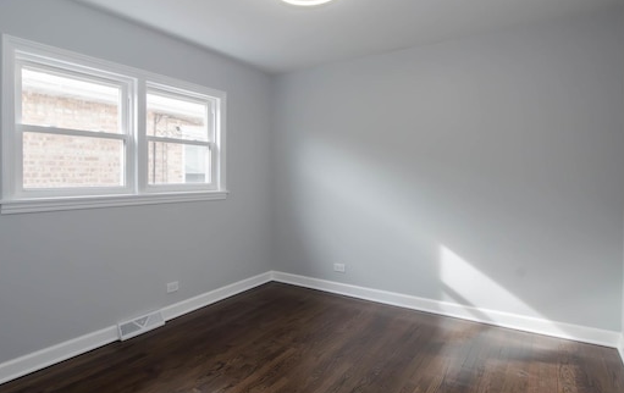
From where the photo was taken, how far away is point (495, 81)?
3.41m

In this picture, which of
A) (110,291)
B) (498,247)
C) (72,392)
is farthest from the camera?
(498,247)

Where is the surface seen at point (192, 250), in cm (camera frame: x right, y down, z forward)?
(-120, 54, 363)

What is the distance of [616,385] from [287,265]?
10.3ft

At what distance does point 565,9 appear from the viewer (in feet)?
9.74

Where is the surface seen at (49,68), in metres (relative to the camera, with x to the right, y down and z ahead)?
(-1.91, -0.93, 2.55)

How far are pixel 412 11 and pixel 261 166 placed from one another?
243cm

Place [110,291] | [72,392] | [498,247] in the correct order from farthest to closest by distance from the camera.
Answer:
1. [498,247]
2. [110,291]
3. [72,392]

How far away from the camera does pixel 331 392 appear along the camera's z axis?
7.58ft

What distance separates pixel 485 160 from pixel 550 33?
1.12 m

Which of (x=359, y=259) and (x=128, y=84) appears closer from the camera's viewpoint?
(x=128, y=84)

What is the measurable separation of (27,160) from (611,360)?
438 centimetres

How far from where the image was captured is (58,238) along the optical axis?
2553 mm

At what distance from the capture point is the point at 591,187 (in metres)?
3.09

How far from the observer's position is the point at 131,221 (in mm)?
3051

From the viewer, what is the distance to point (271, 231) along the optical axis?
4.77 metres

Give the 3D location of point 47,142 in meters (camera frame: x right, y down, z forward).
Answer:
(-1.93, -0.40, 2.55)

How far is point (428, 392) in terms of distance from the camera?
2357 mm

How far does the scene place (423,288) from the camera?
3.80 metres

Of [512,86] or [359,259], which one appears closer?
[512,86]

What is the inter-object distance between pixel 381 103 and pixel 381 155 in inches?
21.7

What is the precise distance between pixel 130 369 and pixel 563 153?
3.71 m

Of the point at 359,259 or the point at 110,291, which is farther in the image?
the point at 359,259
